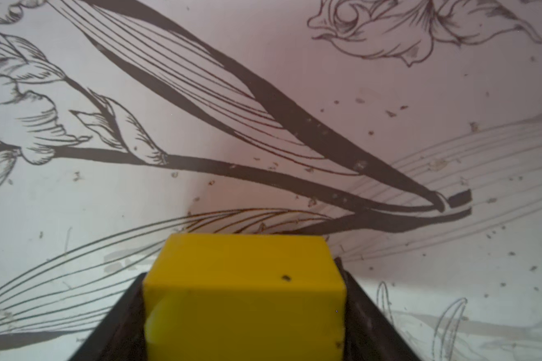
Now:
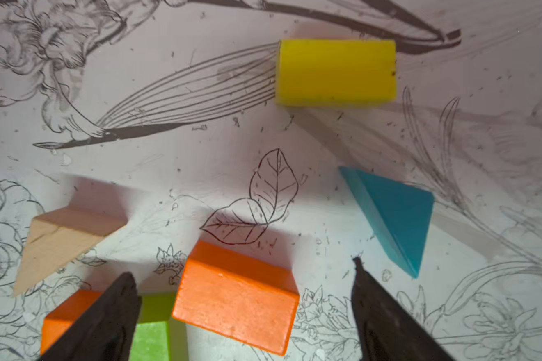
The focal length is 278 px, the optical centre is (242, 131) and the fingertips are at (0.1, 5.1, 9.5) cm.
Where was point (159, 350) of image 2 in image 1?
out of view
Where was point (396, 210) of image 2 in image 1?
out of view
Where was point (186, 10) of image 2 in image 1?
[53, 169]
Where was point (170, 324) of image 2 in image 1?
out of view
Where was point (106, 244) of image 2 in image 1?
out of view
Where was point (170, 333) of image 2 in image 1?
out of view
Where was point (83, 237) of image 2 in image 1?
out of view
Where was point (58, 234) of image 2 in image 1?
out of view
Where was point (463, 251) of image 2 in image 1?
out of view
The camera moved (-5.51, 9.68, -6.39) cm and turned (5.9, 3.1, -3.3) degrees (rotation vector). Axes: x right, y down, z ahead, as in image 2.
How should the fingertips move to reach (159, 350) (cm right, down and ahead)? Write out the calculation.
Match in image 1: out of view, so can't triangulate
Depth by eye ≈ 13.9 cm
Right of the camera ≈ -4.1 cm
Down from the camera ≈ 10.3 cm
Offset = (right, down, depth) - fingertips = (-4.1, 10.3, 13.9) - (0.1, 5.1, 9.5) = (-4.2, 5.2, 4.4) cm
Between the fingers? no
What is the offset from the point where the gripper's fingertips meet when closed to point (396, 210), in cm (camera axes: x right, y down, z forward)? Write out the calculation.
Match in image 1: out of view, so can't triangulate
Depth by eye ≈ 14.0 cm
Right of the camera ≈ 7.8 cm
Down from the camera ≈ 3.7 cm
Offset = (right, down, depth) - fingertips = (7.8, 3.7, 14.0) - (0.1, 5.1, 9.5) = (7.7, -1.4, 4.5) cm
Between the fingers? no
